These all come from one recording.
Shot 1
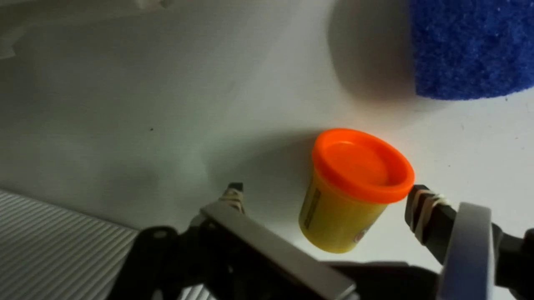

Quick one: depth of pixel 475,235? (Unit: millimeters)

104 mm

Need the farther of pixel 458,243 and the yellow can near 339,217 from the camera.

the yellow can near 339,217

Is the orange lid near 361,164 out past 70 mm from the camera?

yes

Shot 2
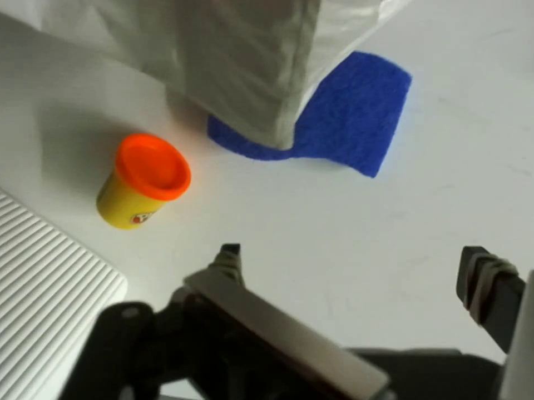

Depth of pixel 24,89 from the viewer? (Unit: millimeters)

296 mm

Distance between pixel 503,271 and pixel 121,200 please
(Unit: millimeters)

215 mm

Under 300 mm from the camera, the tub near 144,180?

yes

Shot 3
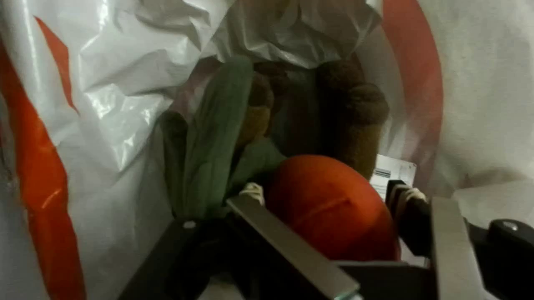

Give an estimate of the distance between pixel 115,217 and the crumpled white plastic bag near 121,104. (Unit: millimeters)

65 mm

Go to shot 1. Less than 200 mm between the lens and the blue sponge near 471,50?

yes

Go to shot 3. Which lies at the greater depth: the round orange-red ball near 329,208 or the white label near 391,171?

the white label

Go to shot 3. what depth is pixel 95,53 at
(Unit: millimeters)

158 mm

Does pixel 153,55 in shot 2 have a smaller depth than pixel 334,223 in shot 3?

no

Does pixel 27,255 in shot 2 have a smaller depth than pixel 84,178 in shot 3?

no

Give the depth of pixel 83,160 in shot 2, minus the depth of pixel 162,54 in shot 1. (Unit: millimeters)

126 mm

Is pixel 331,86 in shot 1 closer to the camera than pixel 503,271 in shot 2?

no

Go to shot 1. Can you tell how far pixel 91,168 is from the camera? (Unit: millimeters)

245 mm

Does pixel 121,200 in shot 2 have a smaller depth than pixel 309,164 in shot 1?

no

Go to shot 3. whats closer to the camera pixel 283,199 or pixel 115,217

pixel 283,199

